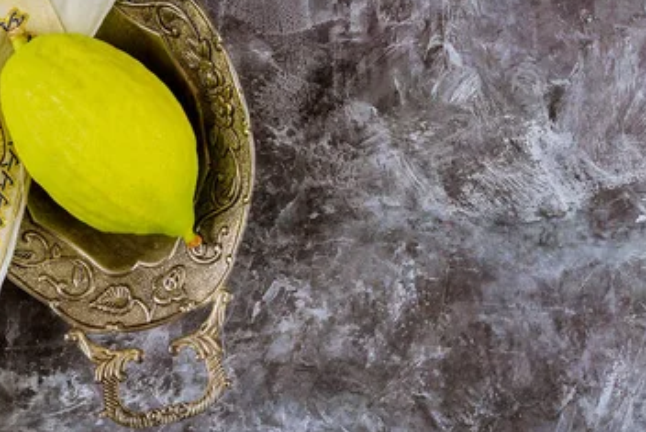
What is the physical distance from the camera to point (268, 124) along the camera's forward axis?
72 cm

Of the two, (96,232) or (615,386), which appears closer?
(96,232)

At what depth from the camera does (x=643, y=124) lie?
750mm

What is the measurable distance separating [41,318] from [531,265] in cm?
37

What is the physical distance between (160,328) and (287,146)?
0.16 m

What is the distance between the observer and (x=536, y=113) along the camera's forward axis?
739 mm

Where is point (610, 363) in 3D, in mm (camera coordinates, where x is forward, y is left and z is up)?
(777, -223, -114)

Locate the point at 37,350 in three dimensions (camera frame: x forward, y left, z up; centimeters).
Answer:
(72, 21, -10)

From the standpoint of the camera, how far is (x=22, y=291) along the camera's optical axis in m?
0.70

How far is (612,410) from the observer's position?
2.57 ft

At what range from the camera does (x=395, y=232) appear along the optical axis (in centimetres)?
74

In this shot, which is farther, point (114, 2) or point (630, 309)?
point (630, 309)

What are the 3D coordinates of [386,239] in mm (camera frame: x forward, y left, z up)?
(740, -48, -18)

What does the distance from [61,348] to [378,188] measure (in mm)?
264

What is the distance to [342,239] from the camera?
2.41 ft

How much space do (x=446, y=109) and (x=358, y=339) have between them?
186 millimetres

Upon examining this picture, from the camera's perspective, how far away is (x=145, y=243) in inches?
25.9

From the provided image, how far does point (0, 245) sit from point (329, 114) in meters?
0.25

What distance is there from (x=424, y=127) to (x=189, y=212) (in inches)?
8.5

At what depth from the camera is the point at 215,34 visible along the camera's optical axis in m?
0.64

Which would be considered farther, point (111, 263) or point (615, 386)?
point (615, 386)
